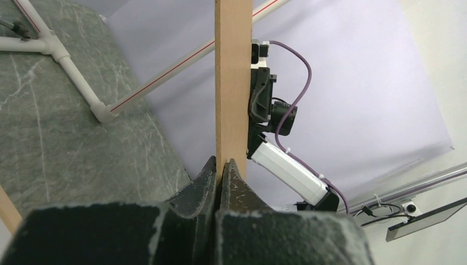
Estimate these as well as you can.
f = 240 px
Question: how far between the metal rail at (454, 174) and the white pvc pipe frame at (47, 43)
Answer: Approx. 1196 mm

